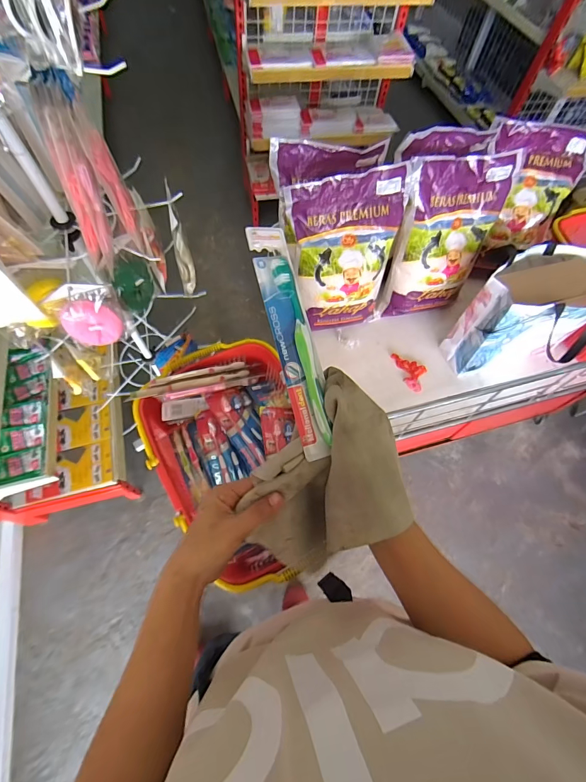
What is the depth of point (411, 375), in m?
0.971
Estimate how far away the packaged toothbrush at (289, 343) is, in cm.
35.2
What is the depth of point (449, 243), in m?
0.887
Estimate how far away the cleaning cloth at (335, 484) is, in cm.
35.5
